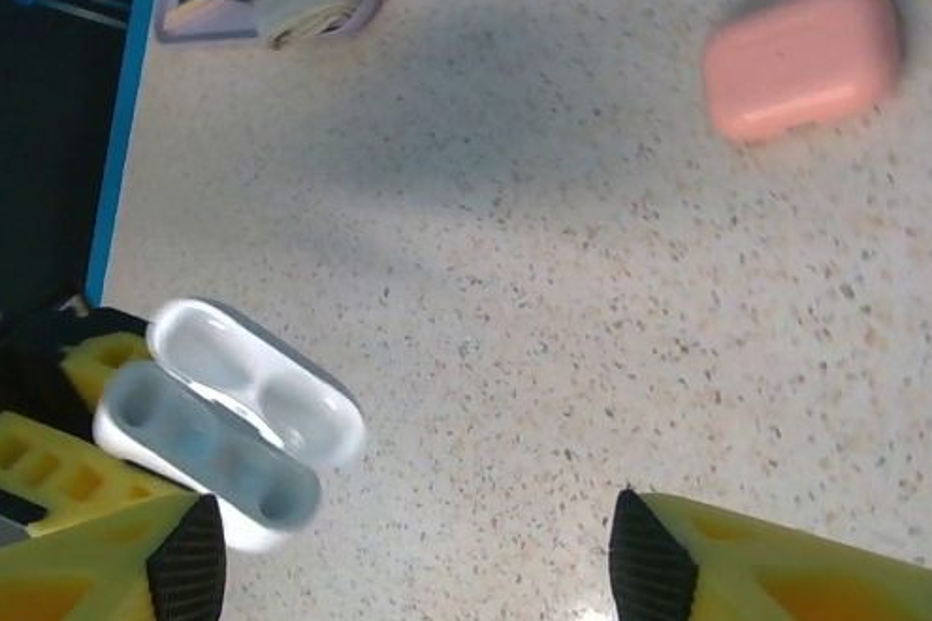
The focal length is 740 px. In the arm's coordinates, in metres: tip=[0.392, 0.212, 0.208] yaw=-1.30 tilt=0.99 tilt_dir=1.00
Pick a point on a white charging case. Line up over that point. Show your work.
White charging case: pixel (236, 418)
Going straight down, the gripper lands at: (871, 458)
Offset right in the picture ~ -0.091 m
Offset up in the picture ~ 0.014 m
Picture right, in the arm's axes = (cos(yaw), sin(yaw)) = (cos(-1.30), sin(-1.30)) = (0.267, -0.964)
Picture up, in the arm's axes = (-sin(yaw), cos(yaw)) = (0.964, 0.267)
Move = offset right * picture right + offset up * picture up = -0.091 * (0.267, -0.964) + 0.014 * (0.964, 0.267) = (-0.011, 0.091) m
Goal = tip + move = (0.392, 0.212) + (-0.011, 0.091) = (0.381, 0.303) m
Length of the move = sqrt((-0.011)**2 + 0.091**2) = 0.092 m
Lined up to begin with (within 0.02 m)? 0.092 >= 0.02, so no
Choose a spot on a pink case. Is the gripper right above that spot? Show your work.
Pink case: pixel (812, 59)
Going straight down, the gripper lands at: (871, 458)
Offset right in the picture ~ 0.005 m (measured parallel to the ground, though from here the point appears left of the landing spot)
Offset up in the picture ~ 0.123 m
Picture right, in the arm's axes = (cos(yaw), sin(yaw)) = (cos(-1.30), sin(-1.30)) = (0.267, -0.964)
Picture up, in the arm's axes = (-sin(yaw), cos(yaw)) = (0.964, 0.267)
Move = offset right * picture right + offset up * picture up = 0.005 * (0.267, -0.964) + 0.123 * (0.964, 0.267) = (0.120, 0.028) m
Goal = tip + move = (0.392, 0.212) + (0.120, 0.028) = (0.512, 0.240) m
Length of the move = sqrt(0.120**2 + 0.028**2) = 0.123 m
Lined up (within 0.02 m)? 0.123 >= 0.02, so no
